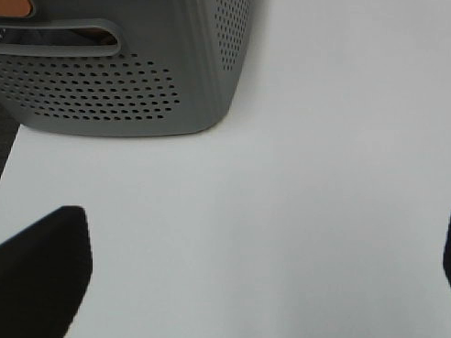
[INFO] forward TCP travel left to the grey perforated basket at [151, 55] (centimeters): 26.0
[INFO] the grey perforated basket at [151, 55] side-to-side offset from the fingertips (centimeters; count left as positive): +9.0
